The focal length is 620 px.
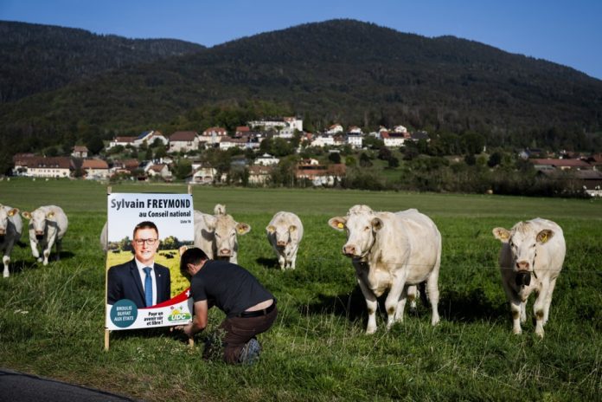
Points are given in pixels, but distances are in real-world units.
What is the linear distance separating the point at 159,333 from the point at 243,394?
361cm

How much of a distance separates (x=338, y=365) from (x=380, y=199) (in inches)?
2695

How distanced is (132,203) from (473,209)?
55.3 meters

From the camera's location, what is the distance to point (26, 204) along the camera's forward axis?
54344 mm

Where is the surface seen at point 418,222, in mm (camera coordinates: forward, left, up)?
(12555, -2358, -426)

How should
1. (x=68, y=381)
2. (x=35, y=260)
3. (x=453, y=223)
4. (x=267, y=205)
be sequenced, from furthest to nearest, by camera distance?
(x=267, y=205) → (x=453, y=223) → (x=35, y=260) → (x=68, y=381)

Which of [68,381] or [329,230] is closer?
[68,381]

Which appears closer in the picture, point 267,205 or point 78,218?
point 78,218

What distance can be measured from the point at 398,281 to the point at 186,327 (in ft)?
12.5

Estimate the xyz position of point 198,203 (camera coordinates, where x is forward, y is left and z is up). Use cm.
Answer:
(5997, 985, -21)

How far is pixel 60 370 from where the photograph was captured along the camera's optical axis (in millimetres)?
8273

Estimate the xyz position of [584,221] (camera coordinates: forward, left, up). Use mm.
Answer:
(44094, -20015, -1436)

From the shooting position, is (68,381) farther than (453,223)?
No

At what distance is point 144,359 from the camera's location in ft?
28.1

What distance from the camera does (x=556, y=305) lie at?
12547 millimetres

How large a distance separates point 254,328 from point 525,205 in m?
66.0

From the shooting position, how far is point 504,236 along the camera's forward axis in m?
10.9

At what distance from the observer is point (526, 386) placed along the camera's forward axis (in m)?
7.48

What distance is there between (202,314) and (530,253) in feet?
17.8

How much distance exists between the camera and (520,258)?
1014 centimetres

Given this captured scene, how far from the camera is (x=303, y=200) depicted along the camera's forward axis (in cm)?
7188

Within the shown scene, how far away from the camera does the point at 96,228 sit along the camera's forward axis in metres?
31.2

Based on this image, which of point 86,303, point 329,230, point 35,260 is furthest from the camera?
point 329,230
